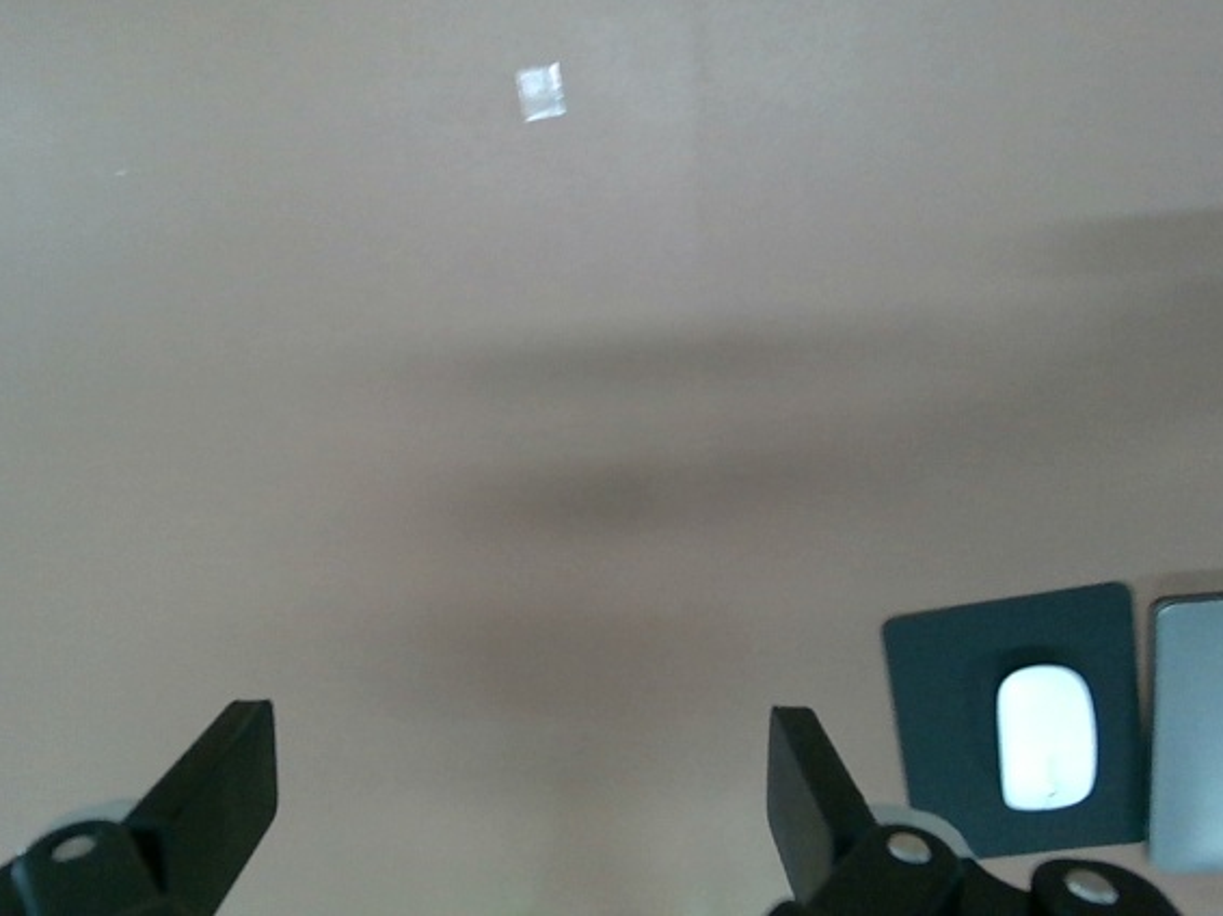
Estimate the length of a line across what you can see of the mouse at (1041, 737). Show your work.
True size ≈ 6.3 cm
Opposite edges: (999, 737), (1096, 737)
Size in the image = 1096 − 999 = 97 px
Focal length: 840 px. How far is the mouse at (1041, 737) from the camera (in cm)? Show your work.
Depth = focal length × true size ÷ size in the image = 840 × 6.3 ÷ 97 = 54.6 cm
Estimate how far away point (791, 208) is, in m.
0.51
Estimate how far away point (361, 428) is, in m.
0.57
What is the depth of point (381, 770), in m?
0.64
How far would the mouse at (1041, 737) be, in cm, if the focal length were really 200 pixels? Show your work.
Depth = focal length × true size ÷ size in the image = 200 × 6.3 ÷ 97 = 13.0 cm
